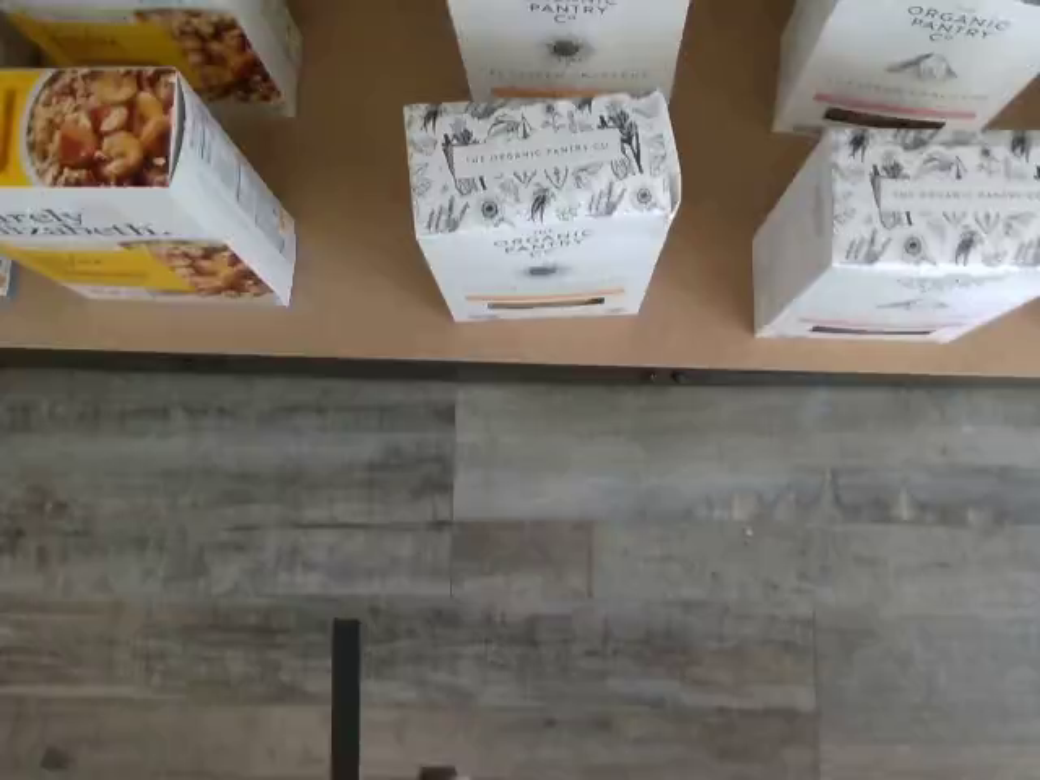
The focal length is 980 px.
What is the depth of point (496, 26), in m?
0.512
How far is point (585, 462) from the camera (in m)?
0.687
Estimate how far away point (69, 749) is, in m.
0.666
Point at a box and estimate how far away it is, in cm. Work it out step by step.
Location: (546, 199)
Opposite edges: (415, 215), (678, 201)
Apparent span = √((678 − 415)² + (215 − 201)²) = 263 px
Actual span ≈ 12.1 cm
Depth = focal length × actual span ÷ apparent span = 980 × 12.1 ÷ 263 = 45.1 cm
